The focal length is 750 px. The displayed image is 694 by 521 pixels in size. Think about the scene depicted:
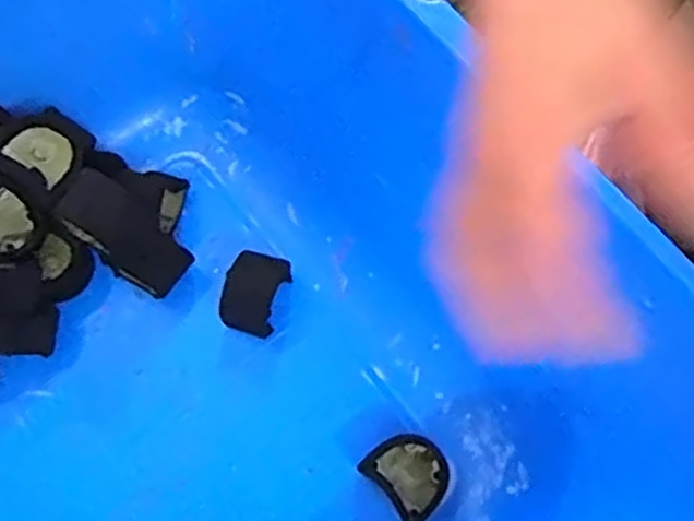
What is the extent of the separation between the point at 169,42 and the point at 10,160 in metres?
0.132

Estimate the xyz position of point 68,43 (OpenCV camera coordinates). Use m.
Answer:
(-0.176, -0.138, 0.483)

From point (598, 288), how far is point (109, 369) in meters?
0.347

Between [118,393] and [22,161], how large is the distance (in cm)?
15.1

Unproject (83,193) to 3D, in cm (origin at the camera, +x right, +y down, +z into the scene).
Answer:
(-14.9, -3.8, 43.4)

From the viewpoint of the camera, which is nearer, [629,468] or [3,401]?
[629,468]

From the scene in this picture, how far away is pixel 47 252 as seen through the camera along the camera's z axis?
47.9 cm

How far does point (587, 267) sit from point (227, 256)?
1.057 ft

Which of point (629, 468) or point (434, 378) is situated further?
point (434, 378)

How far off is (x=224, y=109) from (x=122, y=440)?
22.8cm

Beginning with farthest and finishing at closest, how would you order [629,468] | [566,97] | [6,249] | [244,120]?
[244,120]
[6,249]
[629,468]
[566,97]

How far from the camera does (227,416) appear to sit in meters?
0.476

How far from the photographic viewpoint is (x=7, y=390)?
477 millimetres

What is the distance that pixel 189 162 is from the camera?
1.738ft

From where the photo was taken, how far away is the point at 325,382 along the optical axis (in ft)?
1.576

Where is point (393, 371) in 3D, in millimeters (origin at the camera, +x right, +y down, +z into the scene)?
(30, 71, 477)

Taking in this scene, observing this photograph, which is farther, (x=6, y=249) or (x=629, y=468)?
(x=6, y=249)

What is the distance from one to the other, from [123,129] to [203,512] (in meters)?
0.256

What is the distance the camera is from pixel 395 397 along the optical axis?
1.555 feet

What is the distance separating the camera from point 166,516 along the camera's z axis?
459mm

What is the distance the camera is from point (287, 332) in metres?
0.488

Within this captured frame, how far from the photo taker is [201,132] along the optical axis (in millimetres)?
530

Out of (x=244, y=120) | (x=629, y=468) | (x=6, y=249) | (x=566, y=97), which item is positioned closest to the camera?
(x=566, y=97)
